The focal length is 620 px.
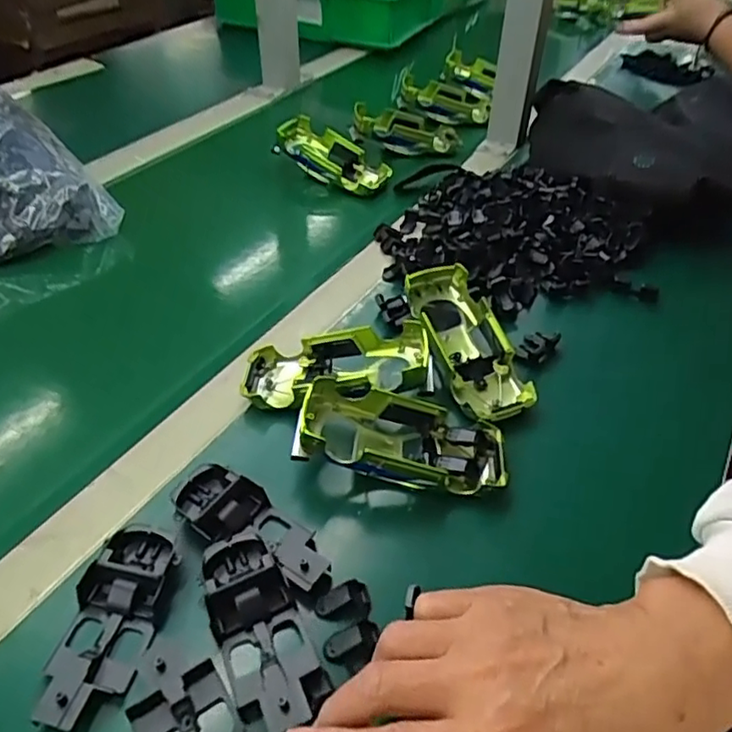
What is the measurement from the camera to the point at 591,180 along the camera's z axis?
2.014 ft

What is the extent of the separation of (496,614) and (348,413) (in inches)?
6.91

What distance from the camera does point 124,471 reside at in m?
0.402

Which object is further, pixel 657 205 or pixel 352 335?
pixel 657 205

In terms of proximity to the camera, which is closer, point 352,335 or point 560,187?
point 352,335

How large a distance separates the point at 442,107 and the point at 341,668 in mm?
720

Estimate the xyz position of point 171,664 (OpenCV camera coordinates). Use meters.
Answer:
(-0.095, 0.146, 0.304)

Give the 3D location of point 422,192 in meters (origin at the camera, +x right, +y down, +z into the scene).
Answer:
(0.063, -0.195, 0.700)

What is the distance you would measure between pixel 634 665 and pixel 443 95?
75.3 cm

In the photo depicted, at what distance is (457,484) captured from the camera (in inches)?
15.41

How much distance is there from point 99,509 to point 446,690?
0.796 ft

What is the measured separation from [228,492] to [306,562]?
6.4 cm

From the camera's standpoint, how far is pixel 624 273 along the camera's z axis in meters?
0.556

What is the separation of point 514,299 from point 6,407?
37.71 inches

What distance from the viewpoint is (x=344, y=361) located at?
1.514ft

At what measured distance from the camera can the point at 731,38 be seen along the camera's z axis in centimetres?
90.7

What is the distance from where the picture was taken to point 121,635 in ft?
1.061

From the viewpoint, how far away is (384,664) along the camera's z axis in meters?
0.261

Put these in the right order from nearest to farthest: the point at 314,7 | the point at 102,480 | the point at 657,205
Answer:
the point at 102,480
the point at 657,205
the point at 314,7

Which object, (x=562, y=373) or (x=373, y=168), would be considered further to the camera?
(x=373, y=168)

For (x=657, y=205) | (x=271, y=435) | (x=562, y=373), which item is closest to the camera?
(x=271, y=435)

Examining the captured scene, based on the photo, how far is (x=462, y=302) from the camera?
19.52 inches

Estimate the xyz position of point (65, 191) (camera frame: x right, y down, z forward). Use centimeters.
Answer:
(-28.4, -16.5, 58.9)
